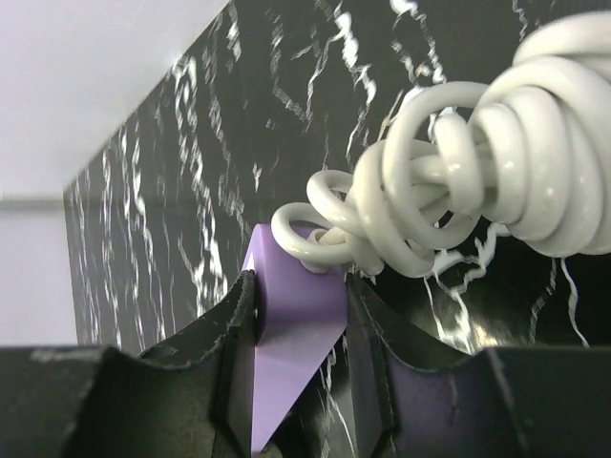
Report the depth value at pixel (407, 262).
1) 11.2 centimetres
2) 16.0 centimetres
1)
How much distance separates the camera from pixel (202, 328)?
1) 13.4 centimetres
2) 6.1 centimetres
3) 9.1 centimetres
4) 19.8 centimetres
3)
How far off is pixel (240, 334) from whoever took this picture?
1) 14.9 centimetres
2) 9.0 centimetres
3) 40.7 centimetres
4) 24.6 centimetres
2)
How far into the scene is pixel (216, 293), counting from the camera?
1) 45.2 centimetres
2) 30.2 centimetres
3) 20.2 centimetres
2)
